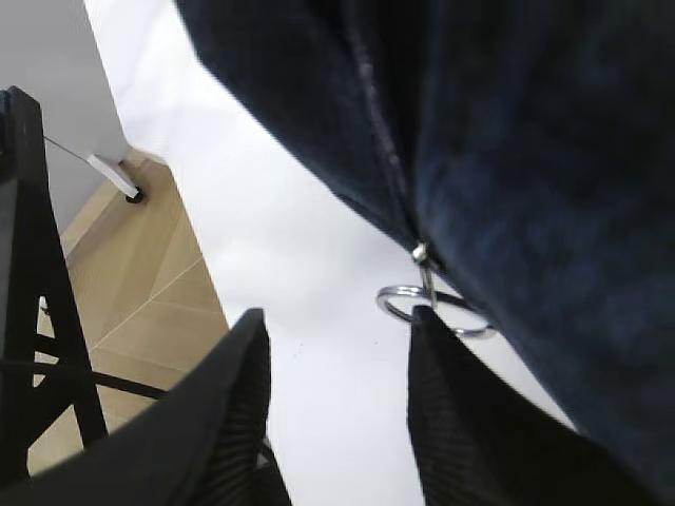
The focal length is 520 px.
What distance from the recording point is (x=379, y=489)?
0.201 m

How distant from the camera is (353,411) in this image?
0.220 metres

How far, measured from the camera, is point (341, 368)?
0.232 meters

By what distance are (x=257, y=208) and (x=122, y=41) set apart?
0.915ft

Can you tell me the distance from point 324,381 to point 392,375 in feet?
0.110

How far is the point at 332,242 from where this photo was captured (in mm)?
263

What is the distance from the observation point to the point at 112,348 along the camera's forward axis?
5.044 feet

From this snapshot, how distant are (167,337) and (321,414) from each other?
131.6 centimetres

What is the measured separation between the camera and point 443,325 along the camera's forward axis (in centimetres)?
10.7

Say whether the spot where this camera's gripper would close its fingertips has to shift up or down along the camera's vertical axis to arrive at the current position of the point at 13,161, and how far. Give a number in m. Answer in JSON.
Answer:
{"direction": "up", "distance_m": 0.076}

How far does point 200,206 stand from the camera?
0.328m

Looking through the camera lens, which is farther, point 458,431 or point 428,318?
point 428,318

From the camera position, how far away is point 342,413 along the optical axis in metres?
0.222

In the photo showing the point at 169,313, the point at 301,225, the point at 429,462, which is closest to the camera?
the point at 429,462

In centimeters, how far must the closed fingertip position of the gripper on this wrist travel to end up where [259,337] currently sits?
2.2

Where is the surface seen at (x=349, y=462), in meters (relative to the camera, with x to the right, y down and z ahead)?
(0.004, 0.093, 0.212)

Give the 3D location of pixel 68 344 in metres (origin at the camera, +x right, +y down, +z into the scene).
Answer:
(-0.193, 0.078, 0.369)

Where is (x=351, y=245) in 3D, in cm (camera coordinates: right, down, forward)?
(0.6, 0.5, 25.7)

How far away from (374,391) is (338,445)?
27mm

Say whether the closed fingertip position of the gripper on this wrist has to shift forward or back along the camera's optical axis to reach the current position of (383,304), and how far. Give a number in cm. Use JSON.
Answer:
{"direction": "forward", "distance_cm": 10.8}

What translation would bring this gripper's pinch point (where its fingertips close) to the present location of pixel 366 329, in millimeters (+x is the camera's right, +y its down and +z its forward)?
(13, 18, 112)

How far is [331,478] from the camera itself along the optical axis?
0.213m

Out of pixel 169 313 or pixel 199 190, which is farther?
pixel 169 313

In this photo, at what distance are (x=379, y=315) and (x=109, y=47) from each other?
1.301 feet

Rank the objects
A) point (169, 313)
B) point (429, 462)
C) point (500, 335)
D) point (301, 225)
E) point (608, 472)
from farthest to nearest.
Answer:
point (169, 313)
point (301, 225)
point (500, 335)
point (429, 462)
point (608, 472)

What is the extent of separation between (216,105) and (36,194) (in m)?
0.136
